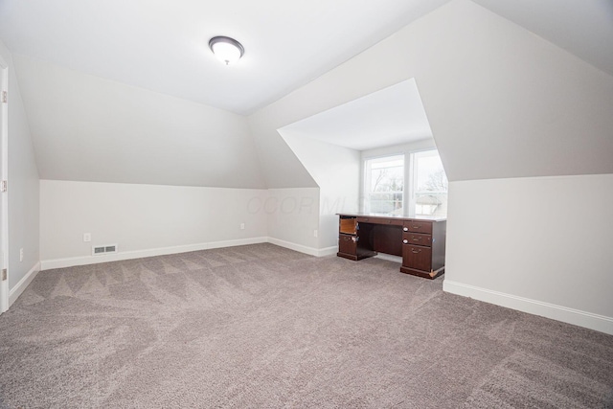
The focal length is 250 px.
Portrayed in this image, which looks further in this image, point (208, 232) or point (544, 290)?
point (208, 232)

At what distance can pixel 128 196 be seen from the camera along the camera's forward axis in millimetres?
4098

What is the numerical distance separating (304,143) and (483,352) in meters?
3.52

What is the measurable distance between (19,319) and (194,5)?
2.84 m

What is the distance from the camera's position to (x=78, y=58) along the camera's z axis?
8.02 ft

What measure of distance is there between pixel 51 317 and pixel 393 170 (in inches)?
193

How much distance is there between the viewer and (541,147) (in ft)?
6.90

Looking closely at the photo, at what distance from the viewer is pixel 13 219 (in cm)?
237

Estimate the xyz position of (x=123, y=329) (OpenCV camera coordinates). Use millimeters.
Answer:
(-1450, 985, 1941)

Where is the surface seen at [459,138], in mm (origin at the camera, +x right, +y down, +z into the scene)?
(1514, -655, 2434)

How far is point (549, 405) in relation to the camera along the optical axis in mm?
1268

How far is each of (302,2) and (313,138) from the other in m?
2.69

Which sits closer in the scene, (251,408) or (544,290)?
(251,408)

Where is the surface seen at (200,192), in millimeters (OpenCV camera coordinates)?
(-2105, -248, 4883)

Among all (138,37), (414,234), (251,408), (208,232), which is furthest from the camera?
(208,232)

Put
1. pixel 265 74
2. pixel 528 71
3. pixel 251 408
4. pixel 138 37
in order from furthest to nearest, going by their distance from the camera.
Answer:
pixel 265 74 > pixel 138 37 > pixel 528 71 > pixel 251 408

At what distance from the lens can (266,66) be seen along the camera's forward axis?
2.51m

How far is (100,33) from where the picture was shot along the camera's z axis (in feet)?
6.70

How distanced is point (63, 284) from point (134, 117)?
221 centimetres

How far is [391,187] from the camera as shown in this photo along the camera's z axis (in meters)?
4.72

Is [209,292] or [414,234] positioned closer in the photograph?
[209,292]

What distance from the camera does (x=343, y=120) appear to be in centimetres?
342

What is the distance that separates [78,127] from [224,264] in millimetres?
2628
